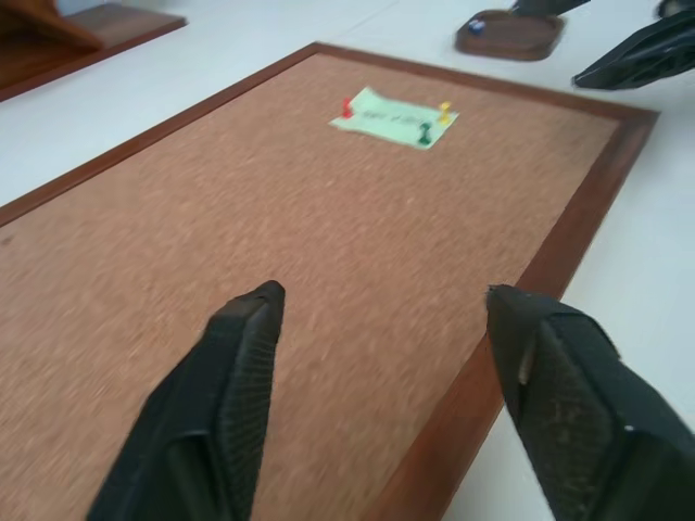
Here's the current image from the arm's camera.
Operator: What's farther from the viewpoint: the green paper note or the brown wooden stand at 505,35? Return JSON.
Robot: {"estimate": "brown wooden stand"}
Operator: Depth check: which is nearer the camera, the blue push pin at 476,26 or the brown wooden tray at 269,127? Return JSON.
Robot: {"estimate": "brown wooden tray"}
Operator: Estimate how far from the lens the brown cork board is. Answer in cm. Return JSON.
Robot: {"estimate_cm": 20.2}
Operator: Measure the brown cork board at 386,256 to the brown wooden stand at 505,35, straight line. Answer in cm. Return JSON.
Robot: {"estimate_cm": 28.9}
